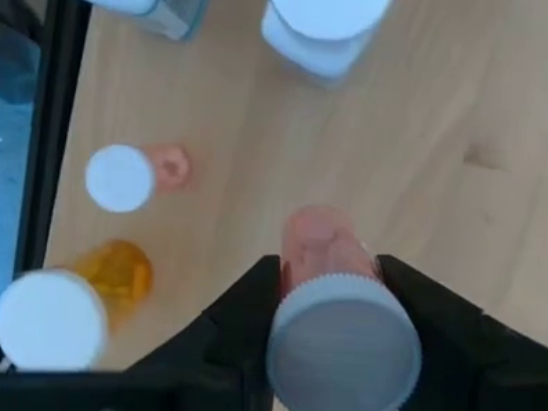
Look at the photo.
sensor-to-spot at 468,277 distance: 272 mm.
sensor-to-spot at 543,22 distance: 243 mm.
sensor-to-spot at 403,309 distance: 80 mm.
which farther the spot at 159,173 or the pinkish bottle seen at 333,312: The spot at 159,173.
